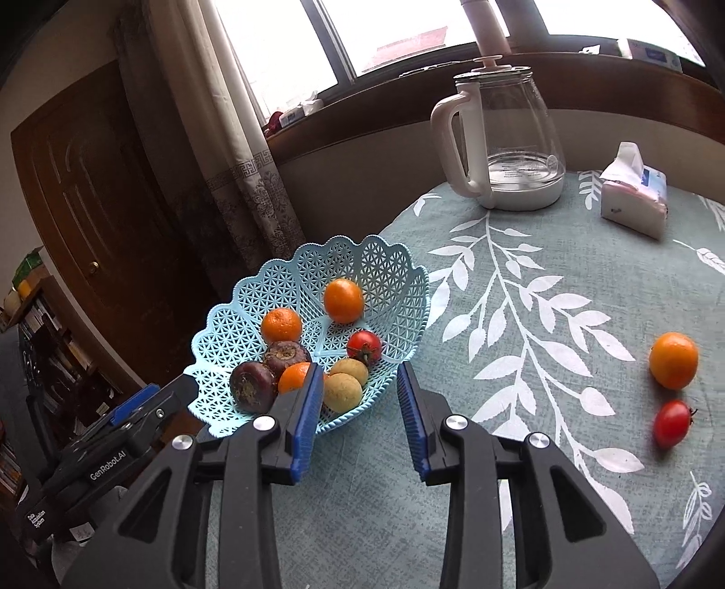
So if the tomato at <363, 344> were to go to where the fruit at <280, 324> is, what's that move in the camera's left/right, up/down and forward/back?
left: 7.3 centimeters, up: 1.1 centimeters, forward: 3.6 centimeters
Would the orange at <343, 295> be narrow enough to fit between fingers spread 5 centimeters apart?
yes
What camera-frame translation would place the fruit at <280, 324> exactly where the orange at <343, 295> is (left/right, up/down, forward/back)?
right: 5.6 centimeters, up: 2.5 centimeters, forward: 0.4 centimeters
